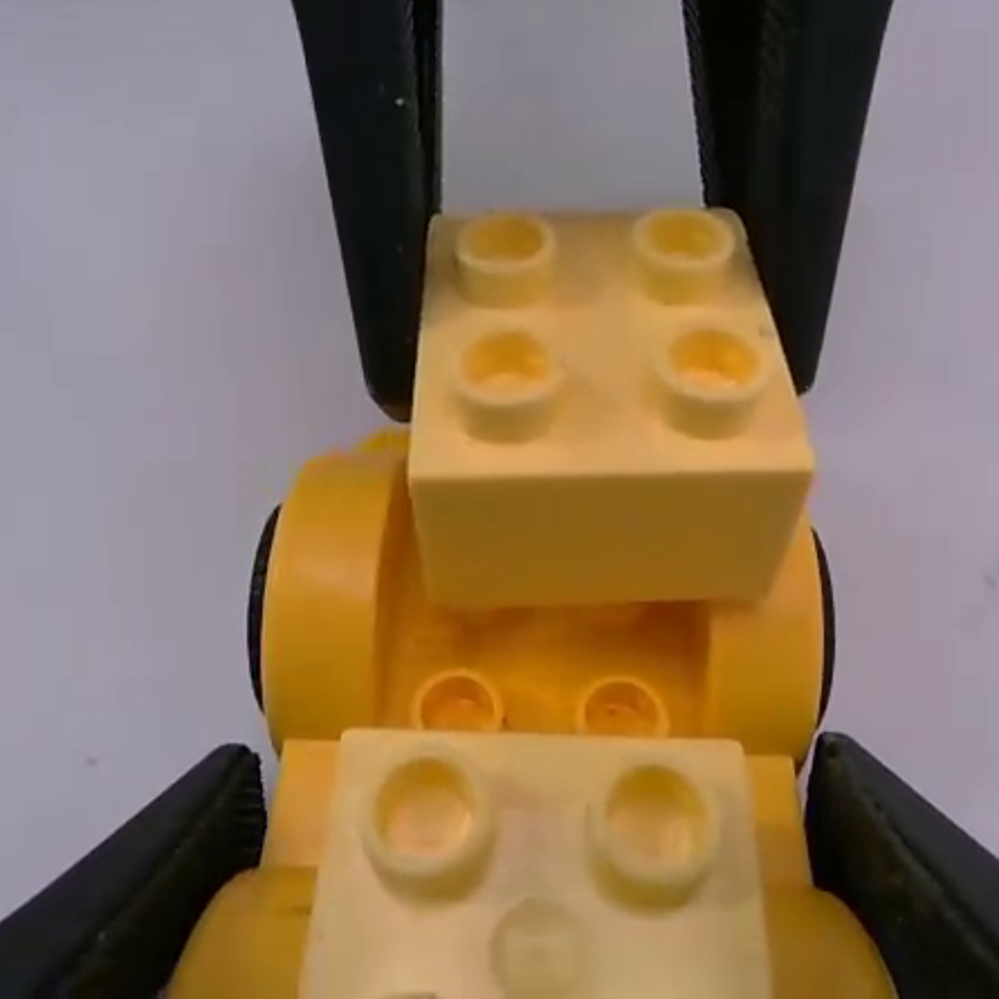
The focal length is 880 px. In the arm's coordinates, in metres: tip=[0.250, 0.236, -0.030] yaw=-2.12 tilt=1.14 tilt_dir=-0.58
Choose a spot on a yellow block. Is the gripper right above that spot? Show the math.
Yellow block: at (609, 535)
Going straight down, the gripper lands at: (530, 793)
Offset right in the image ≈ 0.004 m
Offset up in the image ≈ 0.008 m
Image right, in the arm's axes = (cos(yaw), sin(yaw)) = (cos(-2.12), sin(-2.12)) = (-0.522, -0.853)
Image up, in the arm's axes = (-sin(yaw), cos(yaw)) = (0.853, -0.522)
Move = offset right · image right + offset up · image up = 0.004 · (-0.522, -0.853) + 0.008 · (0.853, -0.522) = (0.005, -0.008) m
Target = tip + move = (0.250, 0.236) + (0.005, -0.008) = (0.255, 0.228) m
Length of the move = √(0.005² + (-0.008)²) = 0.009 m
Lined up (within 0.02 m)? 0.009 < 0.02, so yes
